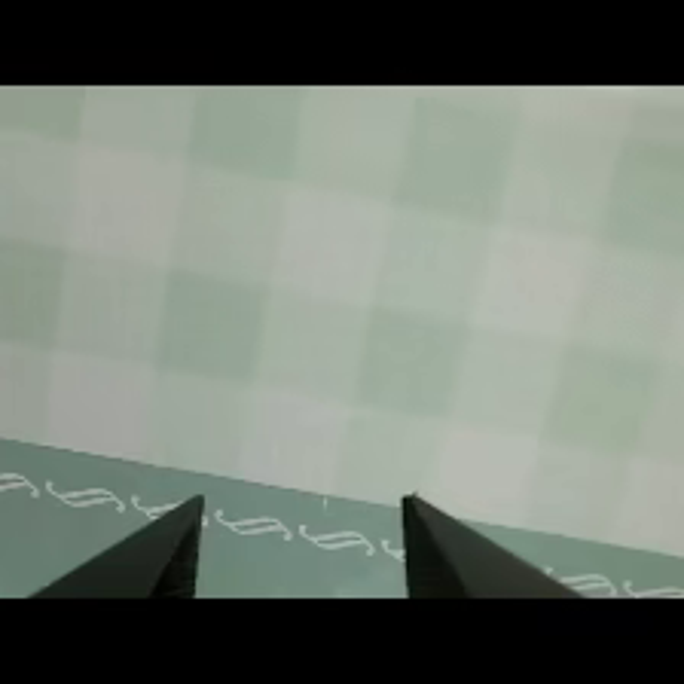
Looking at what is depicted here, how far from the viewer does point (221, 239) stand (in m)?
0.276

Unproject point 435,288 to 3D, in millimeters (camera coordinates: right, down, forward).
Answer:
(55, -37, 281)

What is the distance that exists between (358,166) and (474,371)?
95 mm

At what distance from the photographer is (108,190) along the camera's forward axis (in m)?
0.272

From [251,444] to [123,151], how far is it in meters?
0.127

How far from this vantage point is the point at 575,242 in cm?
27.7

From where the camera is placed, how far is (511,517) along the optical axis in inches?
11.86

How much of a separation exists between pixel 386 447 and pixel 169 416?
0.301 ft

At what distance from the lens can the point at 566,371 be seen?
28.8 cm

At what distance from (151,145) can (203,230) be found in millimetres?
37

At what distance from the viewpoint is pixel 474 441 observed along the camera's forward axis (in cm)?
29.4

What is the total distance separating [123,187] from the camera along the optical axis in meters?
0.271

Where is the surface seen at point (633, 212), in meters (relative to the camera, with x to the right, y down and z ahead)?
(0.132, -0.066, 0.275)

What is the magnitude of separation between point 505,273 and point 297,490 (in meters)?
0.124

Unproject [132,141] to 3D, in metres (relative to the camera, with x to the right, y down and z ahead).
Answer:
(-0.063, -0.091, 0.268)

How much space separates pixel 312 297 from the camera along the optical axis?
0.282 m

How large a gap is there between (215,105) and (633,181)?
0.538 feet

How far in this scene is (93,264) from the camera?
27.8 centimetres
